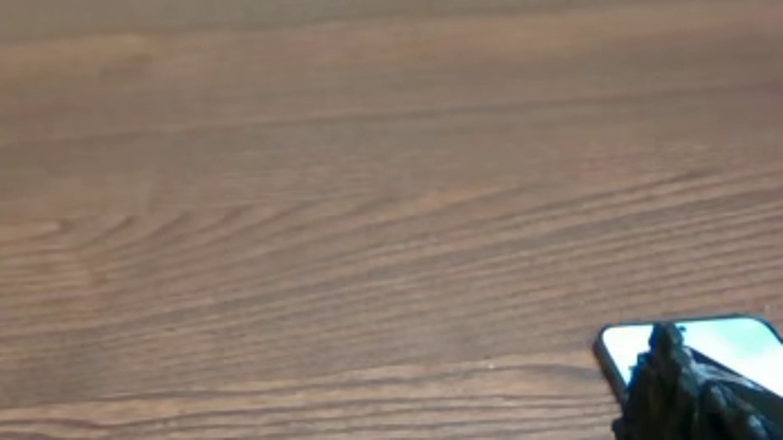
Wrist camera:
how much left or right till im lined up with the phone
Measure in cm. Return JSON. Positive means left. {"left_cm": -18.3}
How far in front of the end effector tip, along its axis, is the phone, in cm? Return JSON. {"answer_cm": 15.9}
